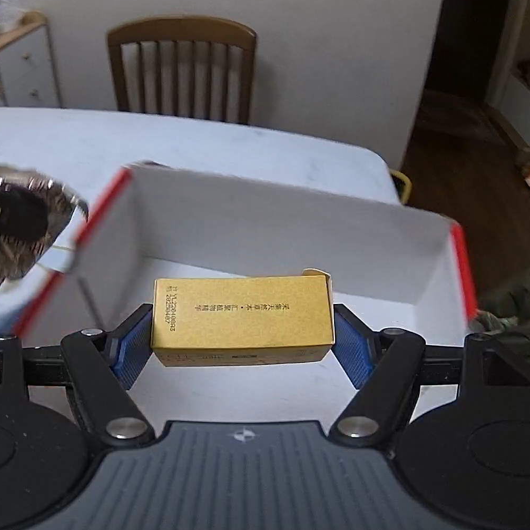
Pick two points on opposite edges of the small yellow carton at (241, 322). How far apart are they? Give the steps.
Actual span ≈ 3.2 cm
Edge pixels: (239, 277), (244, 365)
Span in the image = √((244 - 239)² + (365 - 277)²) = 88 px
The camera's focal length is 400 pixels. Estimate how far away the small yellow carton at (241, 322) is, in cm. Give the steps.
Depth = focal length · actual span / span in the image = 400 · 3.2 / 88 = 14.5 cm
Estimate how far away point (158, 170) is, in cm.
31.3
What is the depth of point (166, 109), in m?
1.215
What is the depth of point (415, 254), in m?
0.308
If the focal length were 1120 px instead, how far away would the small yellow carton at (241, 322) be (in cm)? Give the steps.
Depth = focal length · actual span / span in the image = 1120 · 3.2 / 88 = 40.7 cm
